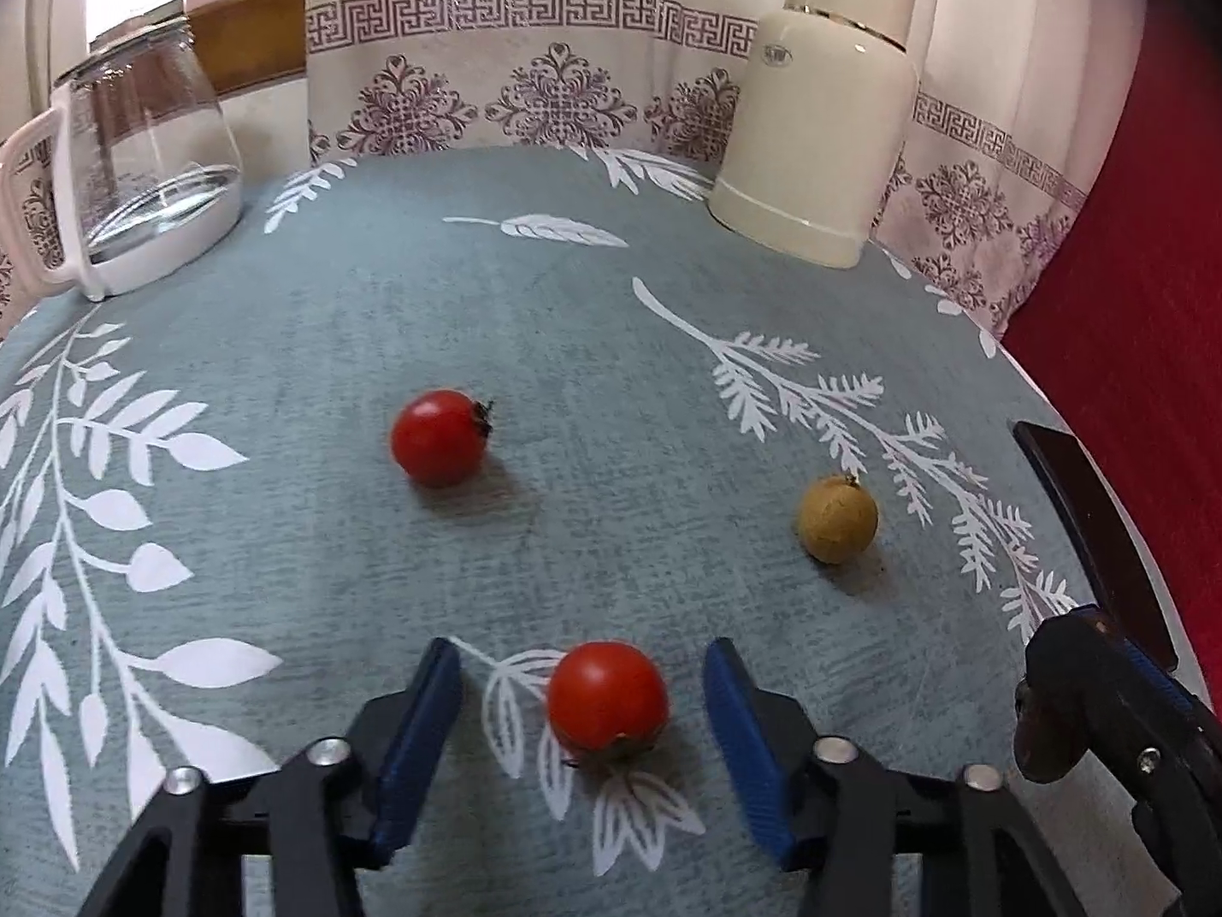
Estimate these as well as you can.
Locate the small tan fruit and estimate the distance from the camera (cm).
(837, 521), 14.6 cm
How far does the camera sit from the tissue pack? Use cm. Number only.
Can't see any tissue pack.
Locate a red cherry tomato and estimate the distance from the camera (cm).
(608, 700), 10.4 cm
